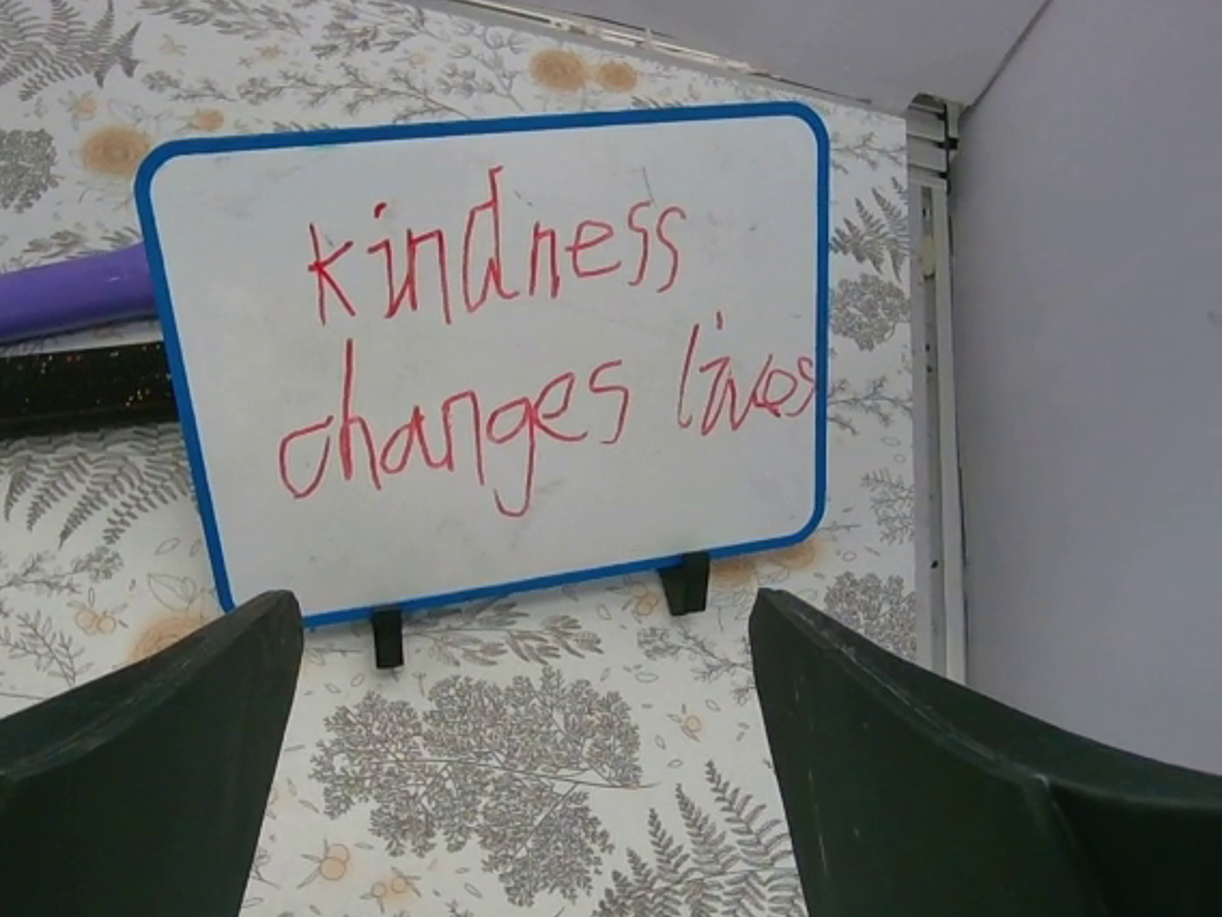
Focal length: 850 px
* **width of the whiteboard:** 20.8 cm.
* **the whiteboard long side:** 29.7 cm.
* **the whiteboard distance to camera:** 37.7 cm.
